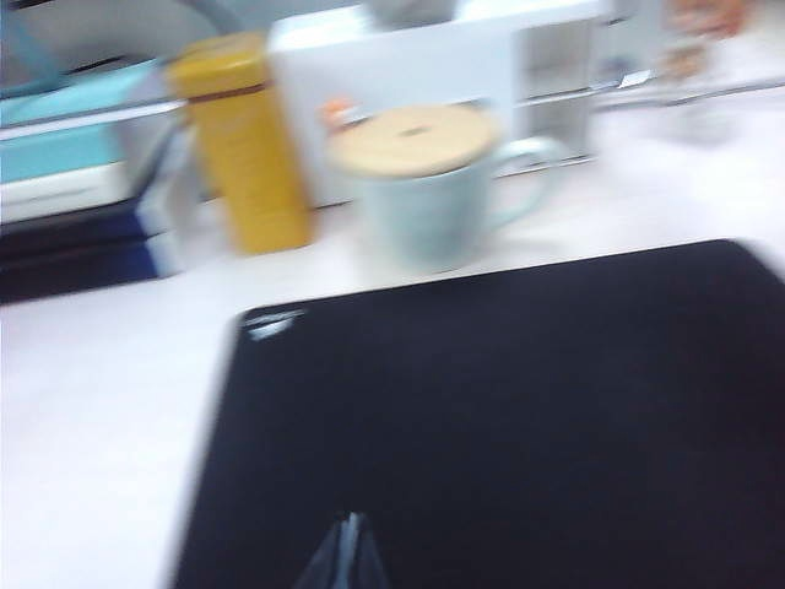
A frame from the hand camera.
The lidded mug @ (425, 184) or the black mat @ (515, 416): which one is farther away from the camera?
lidded mug
